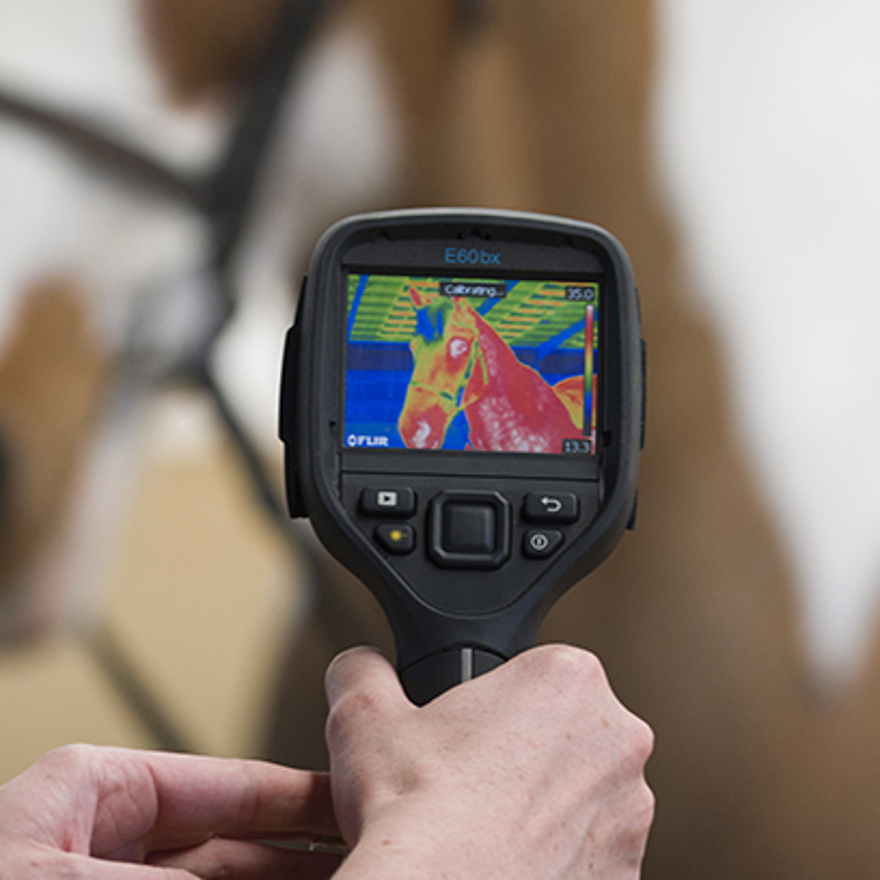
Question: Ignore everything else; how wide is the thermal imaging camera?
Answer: 4 inches

